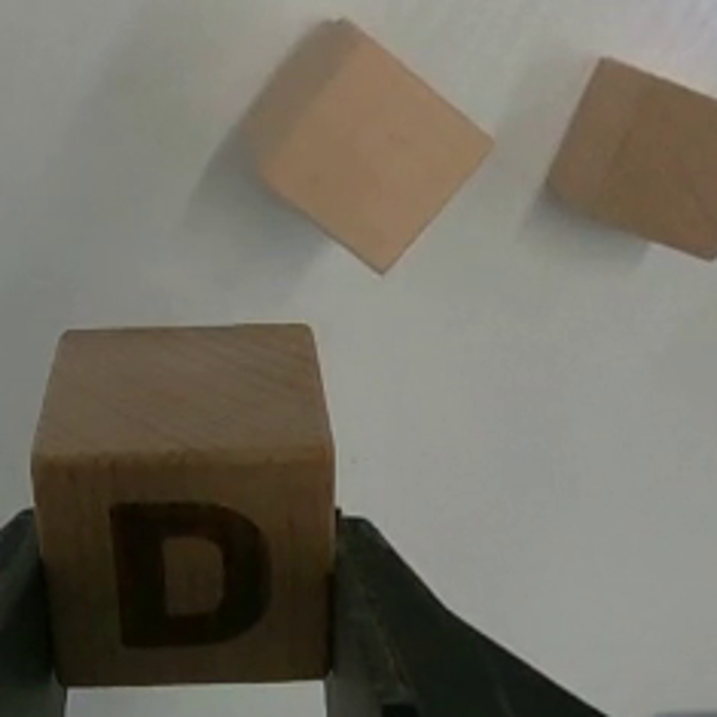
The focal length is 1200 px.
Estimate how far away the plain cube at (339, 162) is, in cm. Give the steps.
Actual span ≈ 2.9 cm
Edge pixels: (298, 212), (414, 74)
Span in the image = sqrt((414 - 298)^2 + (212 - 74)^2) = 180 px
Distance from the camera = focal length * actual span / span in the image = 1200 * 2.9 / 180 = 19.3 cm
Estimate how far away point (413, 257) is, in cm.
26.9
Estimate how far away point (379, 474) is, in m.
0.291
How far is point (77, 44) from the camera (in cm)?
24.6
